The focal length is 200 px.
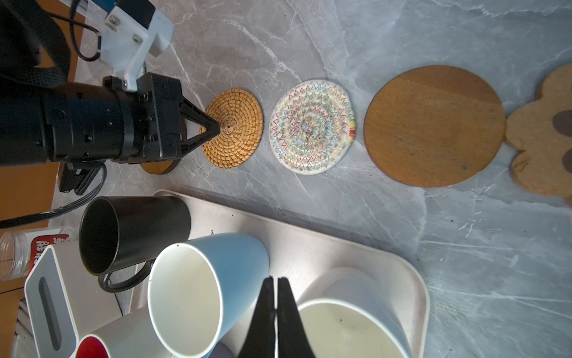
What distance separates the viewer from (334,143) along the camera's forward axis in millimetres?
225

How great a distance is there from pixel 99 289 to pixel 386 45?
552mm

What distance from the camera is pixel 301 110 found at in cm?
24.5

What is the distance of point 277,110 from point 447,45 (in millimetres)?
184

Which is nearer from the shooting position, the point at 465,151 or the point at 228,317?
the point at 228,317

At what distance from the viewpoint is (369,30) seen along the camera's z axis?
0.228 meters

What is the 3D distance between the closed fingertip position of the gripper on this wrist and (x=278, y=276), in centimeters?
16.0

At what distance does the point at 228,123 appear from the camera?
287 millimetres

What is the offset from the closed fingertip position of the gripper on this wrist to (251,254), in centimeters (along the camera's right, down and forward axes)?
(-2.8, 2.9, 11.7)

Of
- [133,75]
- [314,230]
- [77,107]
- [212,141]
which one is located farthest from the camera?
[212,141]

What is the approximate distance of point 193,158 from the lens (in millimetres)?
315

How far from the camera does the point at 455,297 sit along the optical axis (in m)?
0.178

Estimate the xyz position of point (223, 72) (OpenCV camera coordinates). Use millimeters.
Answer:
(-84, -144, 306)

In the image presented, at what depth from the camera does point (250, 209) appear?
0.267 m

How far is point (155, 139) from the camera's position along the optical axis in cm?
16.8

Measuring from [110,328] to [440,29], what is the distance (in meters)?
0.496

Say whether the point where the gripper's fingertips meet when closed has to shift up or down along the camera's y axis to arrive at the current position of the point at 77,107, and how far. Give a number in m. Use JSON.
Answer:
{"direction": "up", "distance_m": 0.093}

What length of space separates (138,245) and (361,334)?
0.846 feet

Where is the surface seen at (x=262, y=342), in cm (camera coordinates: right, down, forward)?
(-0.5, 4.8, 6.0)

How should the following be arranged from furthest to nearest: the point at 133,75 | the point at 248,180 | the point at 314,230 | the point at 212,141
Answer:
the point at 212,141 > the point at 248,180 > the point at 314,230 > the point at 133,75

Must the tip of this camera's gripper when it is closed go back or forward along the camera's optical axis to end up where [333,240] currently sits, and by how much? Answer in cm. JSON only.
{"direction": "forward", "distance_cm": 12.4}

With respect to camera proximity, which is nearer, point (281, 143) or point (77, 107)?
point (77, 107)

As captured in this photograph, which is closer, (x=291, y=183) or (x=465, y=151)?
(x=465, y=151)

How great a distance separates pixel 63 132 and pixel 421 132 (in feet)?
0.939

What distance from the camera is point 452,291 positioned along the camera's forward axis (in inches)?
7.05

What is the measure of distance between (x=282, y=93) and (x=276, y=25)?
0.094 meters

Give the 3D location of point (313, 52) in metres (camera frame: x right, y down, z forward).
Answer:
(0.043, -0.142, 0.252)
